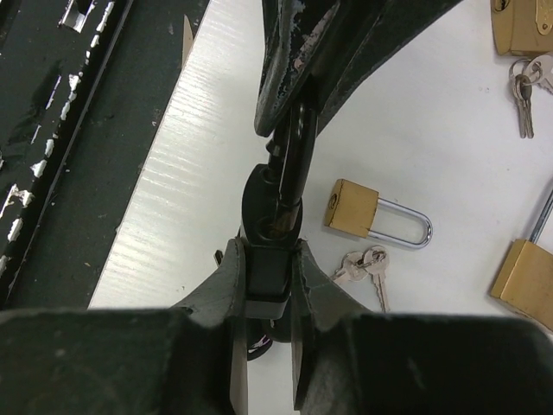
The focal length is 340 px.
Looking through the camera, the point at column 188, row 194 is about 19 cm away.
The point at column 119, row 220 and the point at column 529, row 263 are 26 cm apart.
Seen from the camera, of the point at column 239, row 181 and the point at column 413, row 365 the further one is the point at column 239, row 181.
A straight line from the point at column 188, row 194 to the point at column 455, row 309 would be 19 cm long.
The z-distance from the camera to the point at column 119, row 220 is 20 cm.
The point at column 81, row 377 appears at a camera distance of 3 cm.
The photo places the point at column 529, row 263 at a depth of 22 cm.
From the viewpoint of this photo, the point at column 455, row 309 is 23 cm away.
